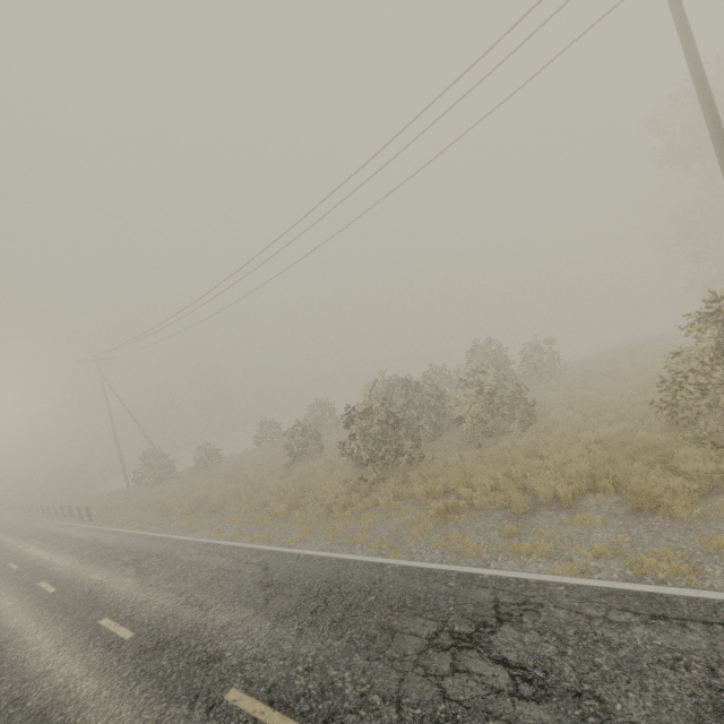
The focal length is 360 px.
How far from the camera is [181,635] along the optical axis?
7609mm

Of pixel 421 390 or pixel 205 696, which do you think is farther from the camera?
pixel 421 390

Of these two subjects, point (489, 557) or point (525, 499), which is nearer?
point (489, 557)

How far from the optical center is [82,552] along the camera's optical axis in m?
16.2

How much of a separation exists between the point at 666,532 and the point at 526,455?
522 centimetres

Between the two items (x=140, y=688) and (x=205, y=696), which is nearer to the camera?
(x=205, y=696)

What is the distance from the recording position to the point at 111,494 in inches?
1153

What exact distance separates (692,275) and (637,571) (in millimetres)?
31231

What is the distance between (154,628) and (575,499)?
10.1 meters

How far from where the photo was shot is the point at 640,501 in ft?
24.0

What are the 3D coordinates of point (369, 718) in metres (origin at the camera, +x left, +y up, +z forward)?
(-0.09, -4.51, 4.57)

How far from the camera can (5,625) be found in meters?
11.0

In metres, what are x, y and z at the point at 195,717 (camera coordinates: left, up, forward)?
(2.50, -5.33, 5.43)

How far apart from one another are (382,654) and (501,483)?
6.16 metres

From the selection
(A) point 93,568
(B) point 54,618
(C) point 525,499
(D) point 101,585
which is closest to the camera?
(C) point 525,499

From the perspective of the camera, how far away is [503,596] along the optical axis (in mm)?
5973

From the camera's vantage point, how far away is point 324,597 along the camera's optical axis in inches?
292

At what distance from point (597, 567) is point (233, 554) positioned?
958 centimetres

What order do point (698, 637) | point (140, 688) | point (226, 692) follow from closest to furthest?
1. point (698, 637)
2. point (226, 692)
3. point (140, 688)

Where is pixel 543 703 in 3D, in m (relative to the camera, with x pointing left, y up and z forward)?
(-2.07, -3.89, 4.12)

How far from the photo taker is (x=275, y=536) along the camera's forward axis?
11.8m
